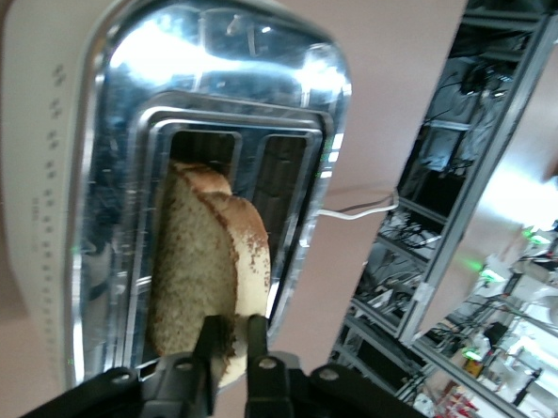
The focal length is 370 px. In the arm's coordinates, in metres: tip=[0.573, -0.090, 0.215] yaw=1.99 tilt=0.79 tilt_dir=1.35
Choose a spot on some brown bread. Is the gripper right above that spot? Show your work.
Brown bread: at (196, 269)
Going straight down, the gripper lands at: (82, 169)
Error right in the image ≈ -0.003 m
Error up in the image ≈ 0.025 m, ignoring height (the point only appears below the landing spot because of the viewpoint)
Image right, in the arm's axes = (cos(yaw), sin(yaw)) = (cos(1.99), sin(1.99)) = (-0.407, 0.913)
Image up, in the arm's axes = (-sin(yaw), cos(yaw)) = (-0.913, -0.407)
Move = error right · image right + error up · image up = -0.003 · (-0.407, 0.913) + 0.025 · (-0.913, -0.407) = (-0.022, -0.013) m
Target = tip + move = (0.573, -0.090) + (-0.022, -0.013) = (0.551, -0.103) m
Distance to move = √((-0.022)² + (-0.013)²) = 0.026 m
Lined up (within 0.02 m)? 0.026 ≥ 0.02, so no
